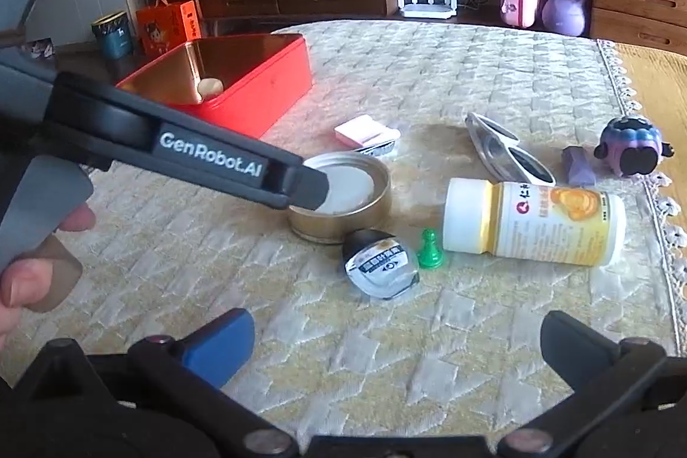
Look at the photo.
If this photo were turned upside down, would the green pawn show up to the right or left of the purple toy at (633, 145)?
right
If the purple toy were in the middle of the frame, which direction, left or right, would the camera turn to put the white pill bottle at (520, 220) there instead?
left
Which half of the photo, left or right, would you crop off to get rid of the white pill bottle at (520, 220)?
right
